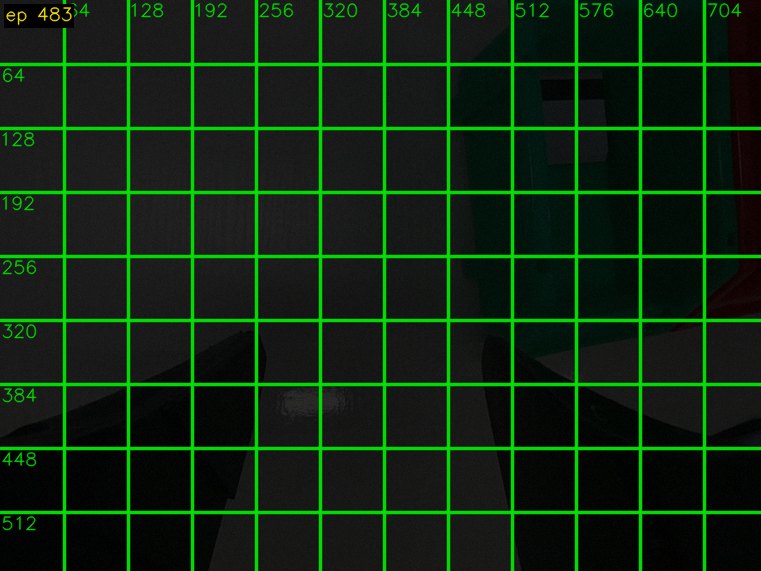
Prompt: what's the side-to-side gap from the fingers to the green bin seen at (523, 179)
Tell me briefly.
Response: About 6.4 centimeters to the right, I think.

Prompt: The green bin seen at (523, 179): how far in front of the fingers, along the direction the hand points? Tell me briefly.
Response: 8.7 centimeters from the fingertips.

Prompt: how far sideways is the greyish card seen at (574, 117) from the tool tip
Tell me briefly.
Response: Close to 11.9 centimeters to the right.

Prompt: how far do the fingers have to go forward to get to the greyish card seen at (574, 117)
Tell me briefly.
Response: Something like 18.3 centimeters.

